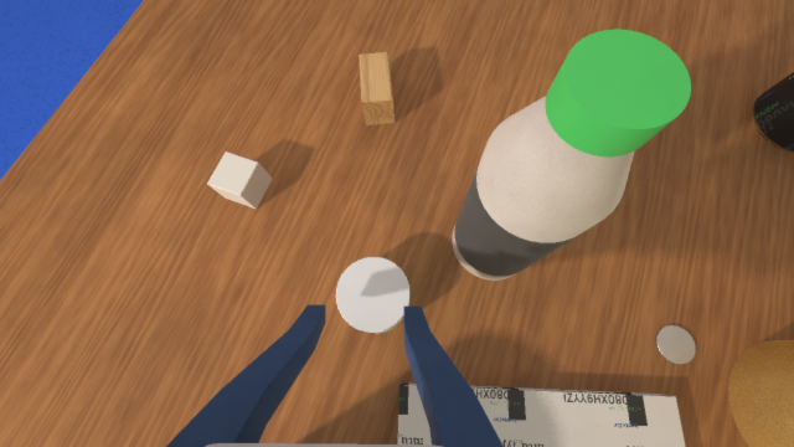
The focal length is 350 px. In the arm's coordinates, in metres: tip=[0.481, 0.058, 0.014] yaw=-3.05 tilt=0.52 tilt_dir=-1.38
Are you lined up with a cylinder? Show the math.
Cylinder: pixel (372, 294)
Spot straight below the gripper: (368, 316)
Offset right in the picture ≈ 0.002 m
Offset up in the picture ≈ 0.012 m
Picture right, in the arm's axes = (cos(yaw), sin(yaw)) = (cos(-3.05), sin(-3.05)) = (-0.996, -0.091)
Picture up, in the arm's axes = (-sin(yaw), cos(yaw)) = (0.091, -0.996)
Move = offset right * picture right + offset up * picture up = 0.002 * (-0.996, -0.091) + 0.012 * (0.091, -0.996) = (-0.001, -0.012) m
New position = tip + move = (0.481, 0.058) + (-0.001, -0.012) = (0.480, 0.046) m
Distance to move = sqrt((-0.001)^2 + (-0.012)^2) = 0.012 m
Lined up (within 0.02 m)? 0.012 < 0.02, so yes
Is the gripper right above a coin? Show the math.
Coin: pixel (675, 344)
Spot straight below the gripper: (368, 316)
Offset right in the picture ≈ 0.178 m
Offset up in the picture ≈ -0.012 m
Picture right, in the arm's axes = (cos(yaw), sin(yaw)) = (cos(-3.05), sin(-3.05)) = (-0.996, -0.091)
Picture up, in the arm's axes = (-sin(yaw), cos(yaw)) = (0.091, -0.996)
Move = offset right * picture right + offset up * picture up = 0.178 * (-0.996, -0.091) + (-0.012) * (0.091, -0.996) = (-0.178, -0.004) m
New position = tip + move = (0.481, 0.058) + (-0.178, -0.004) = (0.303, 0.054) m
Distance to move = sqrt((-0.178)^2 + (-0.004)^2) = 0.178 m
Lined up (within 0.02 m)? 0.178 >= 0.02, so no
